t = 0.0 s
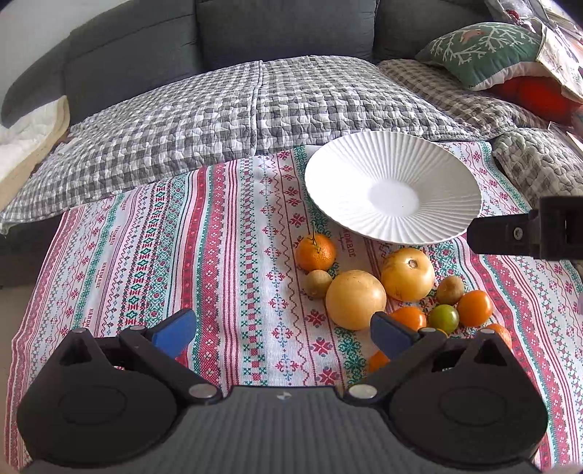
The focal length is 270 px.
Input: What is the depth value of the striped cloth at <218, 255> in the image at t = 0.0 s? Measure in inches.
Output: 11.2 inches
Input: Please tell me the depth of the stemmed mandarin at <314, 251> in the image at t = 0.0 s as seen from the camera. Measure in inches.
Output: 9.8 inches
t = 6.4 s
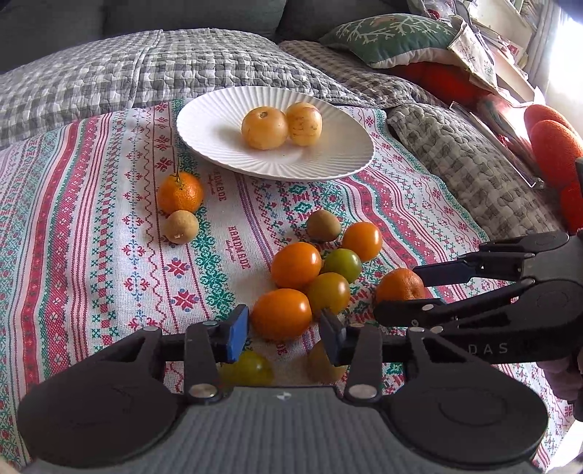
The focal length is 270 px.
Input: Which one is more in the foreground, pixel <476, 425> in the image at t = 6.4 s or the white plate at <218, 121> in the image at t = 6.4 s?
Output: Pixel <476, 425> in the image at t = 6.4 s
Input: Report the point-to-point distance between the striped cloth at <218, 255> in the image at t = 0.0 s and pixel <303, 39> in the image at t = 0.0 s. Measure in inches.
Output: 29.4 inches
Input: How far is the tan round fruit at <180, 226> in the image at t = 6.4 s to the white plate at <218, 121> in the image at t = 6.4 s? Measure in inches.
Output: 6.4 inches
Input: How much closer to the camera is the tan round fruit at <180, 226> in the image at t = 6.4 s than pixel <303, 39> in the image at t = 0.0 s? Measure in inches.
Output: 17.9 inches
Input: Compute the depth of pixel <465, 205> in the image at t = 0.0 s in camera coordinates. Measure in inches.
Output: 9.9 inches
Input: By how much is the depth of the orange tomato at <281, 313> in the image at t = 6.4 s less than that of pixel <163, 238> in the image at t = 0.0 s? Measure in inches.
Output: 6.6 inches
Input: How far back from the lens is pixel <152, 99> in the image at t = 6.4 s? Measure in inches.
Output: 12.1 inches
